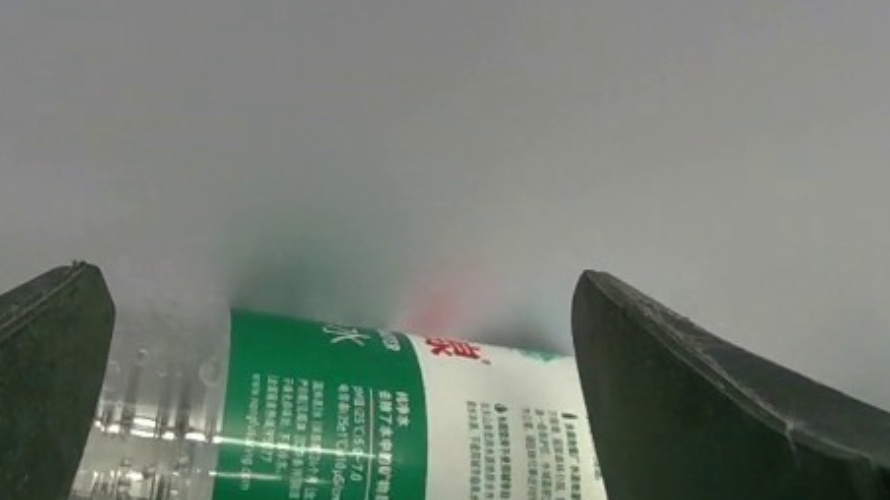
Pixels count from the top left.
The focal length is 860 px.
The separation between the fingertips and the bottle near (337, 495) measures 1.4 in.
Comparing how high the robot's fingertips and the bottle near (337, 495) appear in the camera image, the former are higher.
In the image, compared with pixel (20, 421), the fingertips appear higher.
